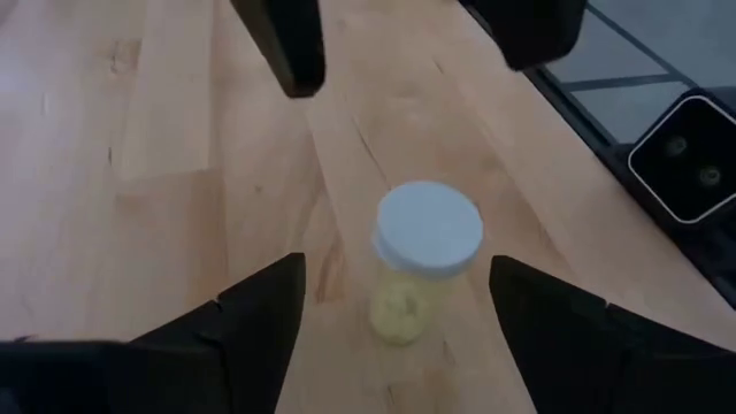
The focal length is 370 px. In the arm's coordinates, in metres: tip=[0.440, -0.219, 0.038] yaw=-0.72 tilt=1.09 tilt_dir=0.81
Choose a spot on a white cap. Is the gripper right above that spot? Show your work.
White cap: pixel (428, 236)
Spot straight below the gripper: (404, 275)
Offset right in the picture ~ 0.002 m
Offset up in the picture ~ -0.002 m
Picture right, in the arm's axes = (cos(yaw), sin(yaw)) = (cos(-0.72), sin(-0.72)) = (0.752, -0.659)
Picture up, in the arm's axes = (-sin(yaw), cos(yaw)) = (0.659, 0.752)
Move = offset right * picture right + offset up * picture up = 0.002 * (0.752, -0.659) + (-0.002) * (0.659, 0.752) = (0.000, -0.003) m
New position = tip + move = (0.440, -0.219) + (0.000, -0.003) = (0.440, -0.222) m
Distance to move = sqrt(0.000**2 + (-0.003)**2) = 0.003 m
Lined up (within 0.02 m)? 0.003 < 0.02, so yes
